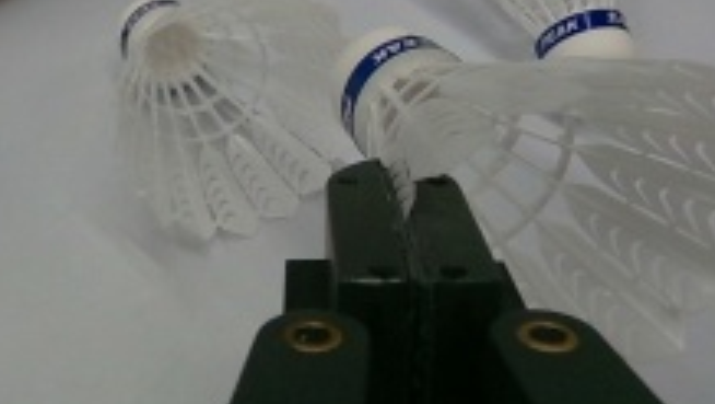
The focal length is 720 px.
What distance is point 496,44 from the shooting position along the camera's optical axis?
0.230 metres

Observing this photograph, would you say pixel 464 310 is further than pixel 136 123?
No

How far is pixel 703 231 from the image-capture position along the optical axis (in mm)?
111

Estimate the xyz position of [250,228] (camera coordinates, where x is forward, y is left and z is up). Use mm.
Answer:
(185, 28, -7)

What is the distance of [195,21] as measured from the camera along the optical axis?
0.647 feet

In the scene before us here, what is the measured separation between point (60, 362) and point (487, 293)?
12.3 cm

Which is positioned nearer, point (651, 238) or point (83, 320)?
point (651, 238)

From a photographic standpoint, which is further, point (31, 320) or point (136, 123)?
point (136, 123)

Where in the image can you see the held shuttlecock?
(549,133)

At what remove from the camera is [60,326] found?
0.549ft

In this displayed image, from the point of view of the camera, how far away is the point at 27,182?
0.194 m

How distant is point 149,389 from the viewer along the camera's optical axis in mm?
158

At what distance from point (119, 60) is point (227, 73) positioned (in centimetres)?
4.5

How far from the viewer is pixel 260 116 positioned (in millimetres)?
202

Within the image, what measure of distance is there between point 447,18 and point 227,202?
0.336 ft

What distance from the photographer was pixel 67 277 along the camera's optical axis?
0.577 feet

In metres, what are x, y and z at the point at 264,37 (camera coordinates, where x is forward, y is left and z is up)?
(0.195, 0.026, 0.045)

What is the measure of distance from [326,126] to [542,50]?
0.066 metres
